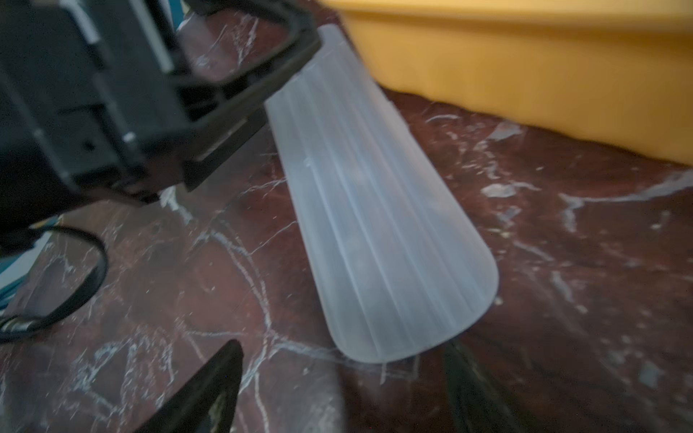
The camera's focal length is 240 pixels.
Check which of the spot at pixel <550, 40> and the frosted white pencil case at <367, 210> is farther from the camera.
The frosted white pencil case at <367, 210>.
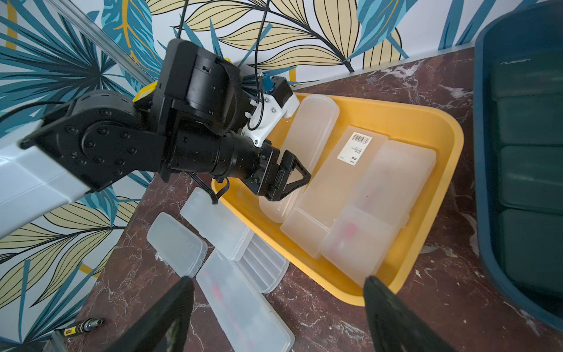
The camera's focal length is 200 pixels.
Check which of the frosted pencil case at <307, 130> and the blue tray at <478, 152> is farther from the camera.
The frosted pencil case.
